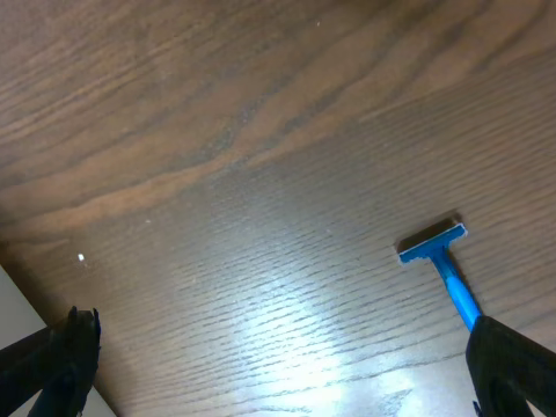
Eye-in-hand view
Operator: How long is a straight line from the fingertips to the blue razor, in cm? Leave out the unit.
Robot: 16.0
